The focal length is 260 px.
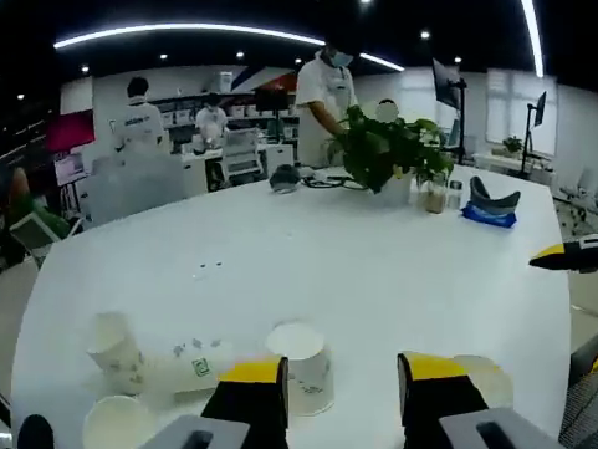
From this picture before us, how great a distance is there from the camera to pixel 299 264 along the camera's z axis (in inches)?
19.49

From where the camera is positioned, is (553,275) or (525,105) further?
(525,105)

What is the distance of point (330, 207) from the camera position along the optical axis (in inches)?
31.93

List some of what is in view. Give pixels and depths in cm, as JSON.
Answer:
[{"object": "blue cloth", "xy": [486, 217], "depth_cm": 61.7}, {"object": "white round table", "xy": [348, 260], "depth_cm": 49.7}, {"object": "potted plant", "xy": [391, 151], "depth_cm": 68.6}]

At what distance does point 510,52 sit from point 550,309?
5.649m

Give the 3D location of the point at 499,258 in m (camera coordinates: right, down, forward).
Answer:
(0.431, 0.071, 0.446)

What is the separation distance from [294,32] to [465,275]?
449.6cm

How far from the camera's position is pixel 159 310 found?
37.6 centimetres

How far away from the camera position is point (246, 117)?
515.5 cm

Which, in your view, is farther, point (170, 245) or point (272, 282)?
point (170, 245)

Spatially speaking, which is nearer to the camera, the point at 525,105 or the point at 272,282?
the point at 272,282

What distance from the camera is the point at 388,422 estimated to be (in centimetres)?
19.1

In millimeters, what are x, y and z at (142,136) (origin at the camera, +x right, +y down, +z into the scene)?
(-1342, -732, 1837)

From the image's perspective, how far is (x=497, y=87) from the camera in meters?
3.795

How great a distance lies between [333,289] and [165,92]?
517.0cm

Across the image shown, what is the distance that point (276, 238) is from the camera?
61.4 centimetres

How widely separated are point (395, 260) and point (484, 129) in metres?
5.750

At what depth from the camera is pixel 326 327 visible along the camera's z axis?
1.092ft
